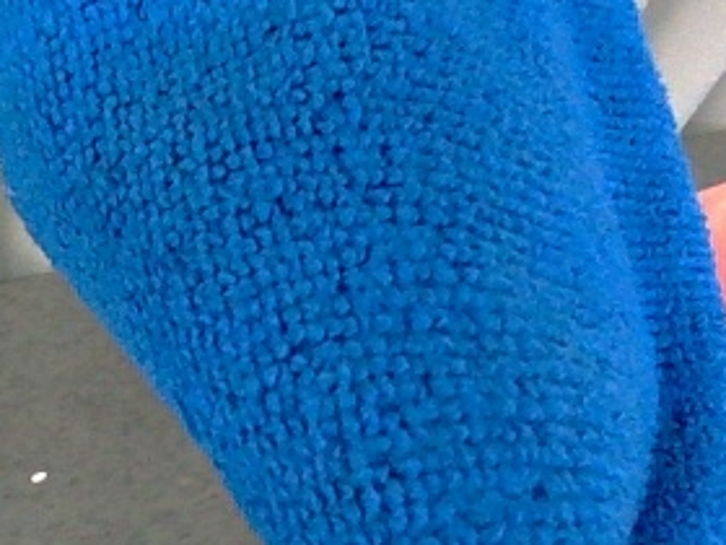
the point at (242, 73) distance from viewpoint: 9.9 centimetres
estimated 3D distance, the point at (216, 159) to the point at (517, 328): 3.1 centimetres
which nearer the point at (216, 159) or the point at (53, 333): the point at (216, 159)
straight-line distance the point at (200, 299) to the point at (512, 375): 2.6 centimetres
